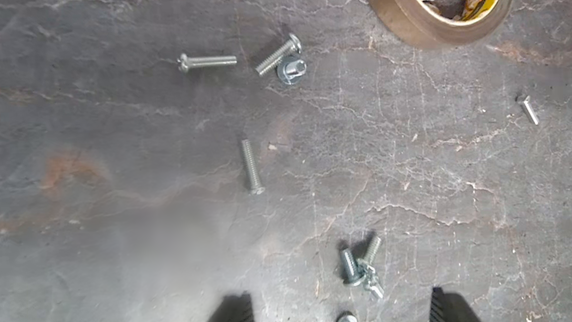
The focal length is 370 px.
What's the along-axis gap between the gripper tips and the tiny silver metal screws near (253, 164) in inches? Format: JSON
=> {"value_in": 2.7}
